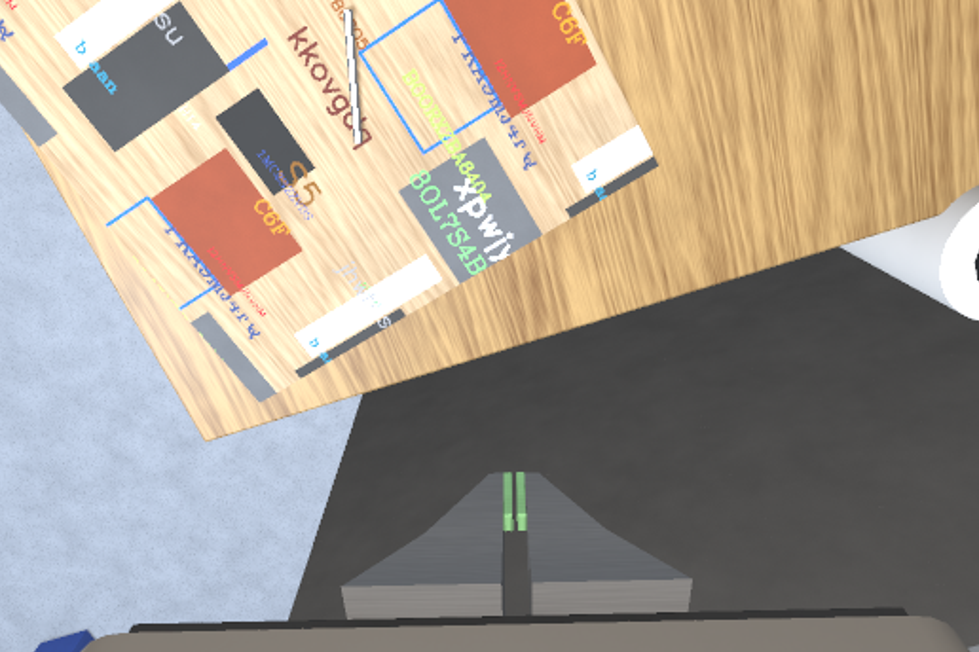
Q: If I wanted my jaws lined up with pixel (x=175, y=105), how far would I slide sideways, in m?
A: 0.188 m to the left.
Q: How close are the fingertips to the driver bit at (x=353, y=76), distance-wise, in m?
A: Around 0.299 m.
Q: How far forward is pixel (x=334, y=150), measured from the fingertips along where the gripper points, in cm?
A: Around 28.2 cm.
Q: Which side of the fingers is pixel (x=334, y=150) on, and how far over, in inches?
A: 4.0 in to the left.
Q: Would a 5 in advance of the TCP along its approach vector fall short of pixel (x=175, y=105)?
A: Yes.
